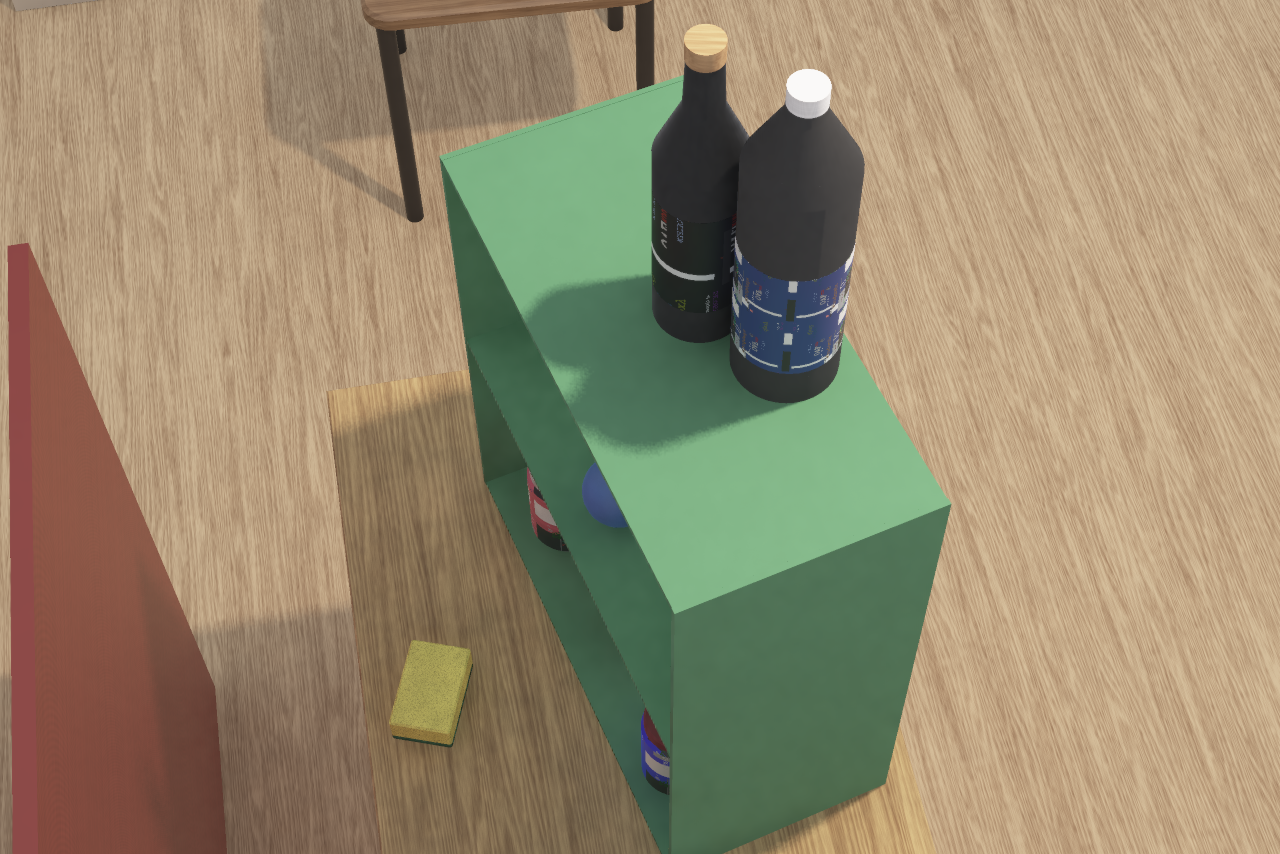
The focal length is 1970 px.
Q: I'd like the distance from the camera to the bottle at (696, 197). A rough figure will do.
A: 1.4 metres
Q: If I'm looking through this camera, how far away is the sponge at (431, 693)? A rough figure will do.
A: 2.0 metres
Q: How far is the sponge at (431, 693) away from the bottle at (696, 197)? A rough figure will do.
A: 0.7 metres
Q: Depth estimate for point (1029, 586), please. A rough figure will do.
A: 2.8 metres
Q: Give the depth of point (793, 806) relative to the camera. A rough figure will do.
A: 1.9 metres
Q: How much distance separates the camera from point (1019, 480)? A rough figure will do.
A: 2.9 metres
Q: In terms of distance from the camera, does point (804, 775) exceed point (464, 77)? Return a boolean.
A: false
Q: Estimate the real-world distance between point (1029, 586) and point (913, 729). A rough figure will do.
A: 0.3 metres
